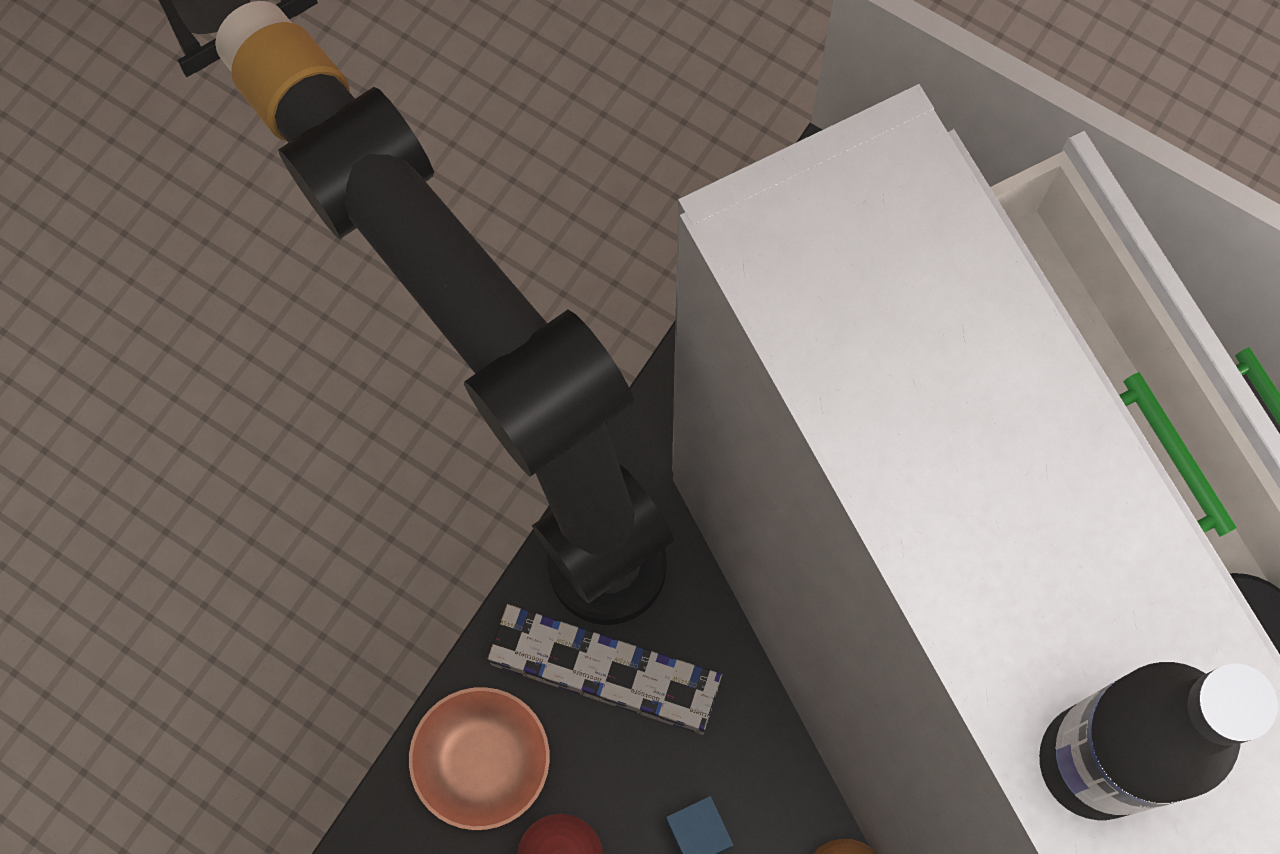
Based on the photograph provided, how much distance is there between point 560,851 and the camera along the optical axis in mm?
1414

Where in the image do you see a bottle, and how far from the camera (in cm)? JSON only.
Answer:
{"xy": [1154, 738], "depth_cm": 74.2}

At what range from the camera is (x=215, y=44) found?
136.7 centimetres

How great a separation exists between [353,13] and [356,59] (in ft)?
0.238

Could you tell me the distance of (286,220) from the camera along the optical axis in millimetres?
2406

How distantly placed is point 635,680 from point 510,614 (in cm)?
12.0

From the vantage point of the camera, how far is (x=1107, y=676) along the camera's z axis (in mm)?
919

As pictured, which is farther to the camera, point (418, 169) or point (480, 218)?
point (480, 218)

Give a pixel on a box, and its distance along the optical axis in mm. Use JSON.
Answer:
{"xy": [605, 669], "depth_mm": 1482}

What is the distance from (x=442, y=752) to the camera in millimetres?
1496

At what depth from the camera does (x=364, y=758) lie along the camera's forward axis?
220.1cm

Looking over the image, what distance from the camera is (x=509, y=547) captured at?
2.275m

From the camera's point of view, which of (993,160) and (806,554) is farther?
(993,160)

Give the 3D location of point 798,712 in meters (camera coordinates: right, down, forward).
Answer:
(0.135, 0.243, 1.502)

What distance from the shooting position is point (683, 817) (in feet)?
4.715

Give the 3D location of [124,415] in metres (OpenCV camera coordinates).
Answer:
(-0.681, -0.015, 2.331)

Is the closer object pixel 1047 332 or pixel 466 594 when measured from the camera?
pixel 1047 332

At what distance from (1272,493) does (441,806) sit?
72.5 centimetres

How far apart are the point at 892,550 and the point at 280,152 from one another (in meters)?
0.588
